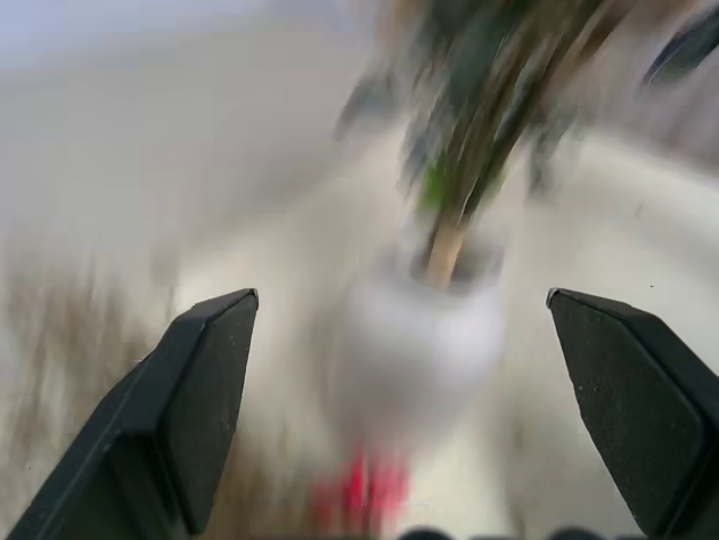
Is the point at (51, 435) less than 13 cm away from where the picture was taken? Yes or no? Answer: no
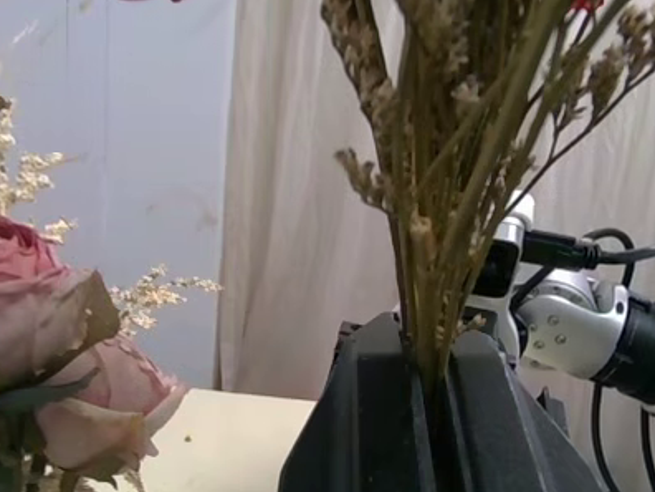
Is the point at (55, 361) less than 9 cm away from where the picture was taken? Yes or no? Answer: no
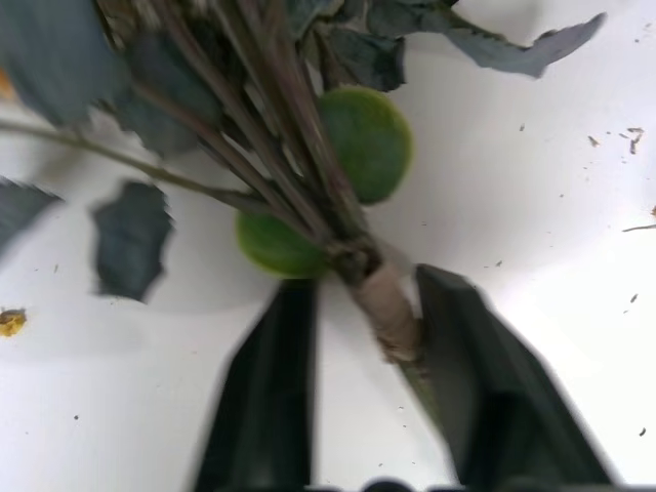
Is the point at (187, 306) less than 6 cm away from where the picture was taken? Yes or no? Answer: no
